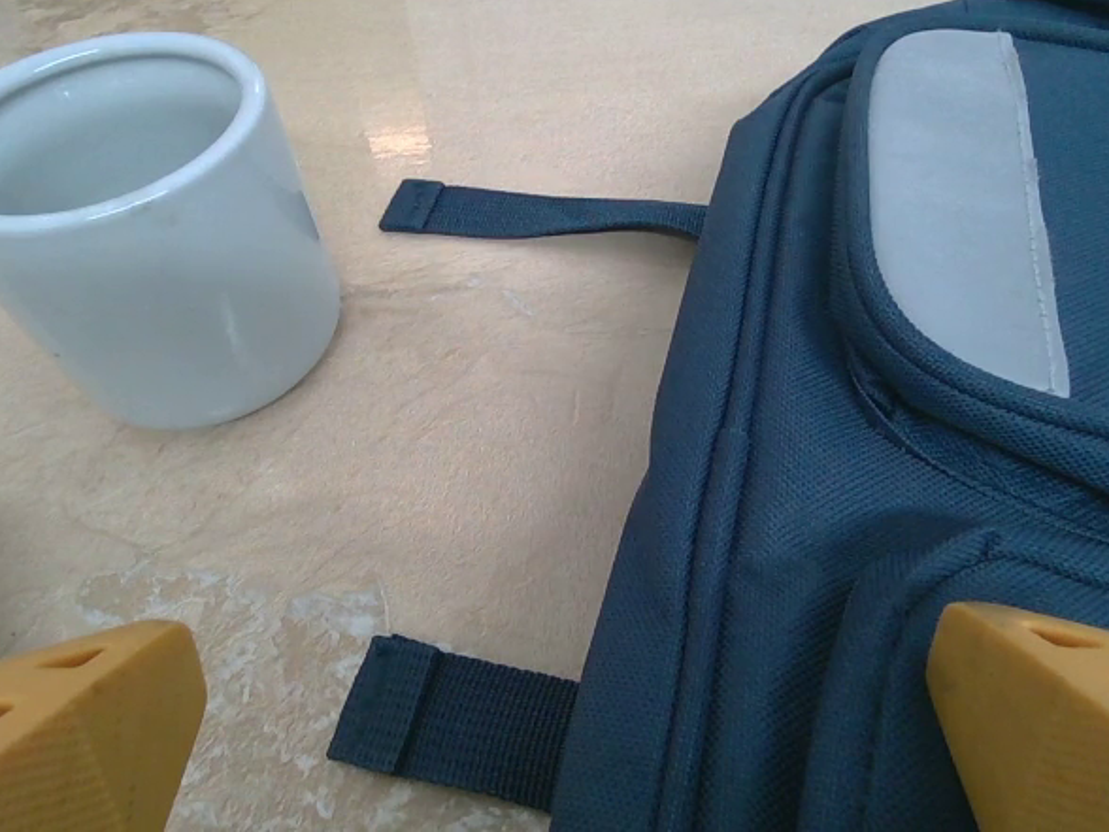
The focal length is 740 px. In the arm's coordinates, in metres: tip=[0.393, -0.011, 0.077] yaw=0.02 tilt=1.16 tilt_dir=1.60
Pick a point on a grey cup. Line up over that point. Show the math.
Grey cup: pixel (134, 229)
Where the gripper would land: (570, 692)
Gap right in the image ~ -0.086 m
Gap up in the image ~ 0.084 m
Image right, in the arm's axes = (cos(yaw), sin(yaw)) = (cos(0.02), sin(0.02)) = (1.000, 0.020)
Image up, in the arm's axes = (-sin(yaw), cos(yaw)) = (-0.020, 1.000)
Move = gap right * image right + gap up * image up = -0.086 * (1.000, 0.020) + 0.084 * (-0.020, 1.000) = (-0.088, 0.082) m
Target = tip + move = (0.393, -0.011) + (-0.088, 0.082) = (0.305, 0.071) m
Distance to move = sqrt((-0.088)**2 + 0.082**2) = 0.120 m
Lined up already (within 0.02 m)? 0.120 >= 0.02, so no
